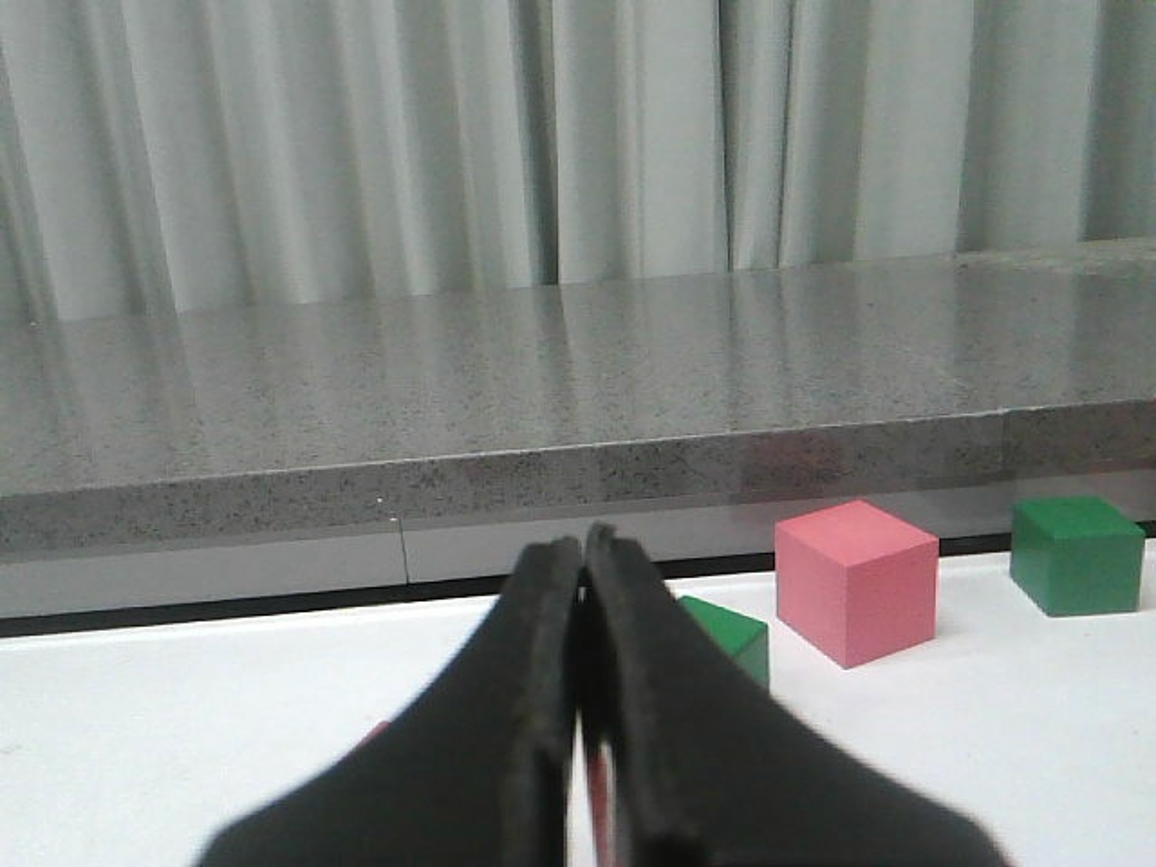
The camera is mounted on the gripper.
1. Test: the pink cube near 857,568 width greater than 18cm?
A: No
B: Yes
A
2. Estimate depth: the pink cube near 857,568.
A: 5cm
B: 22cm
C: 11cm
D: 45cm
D
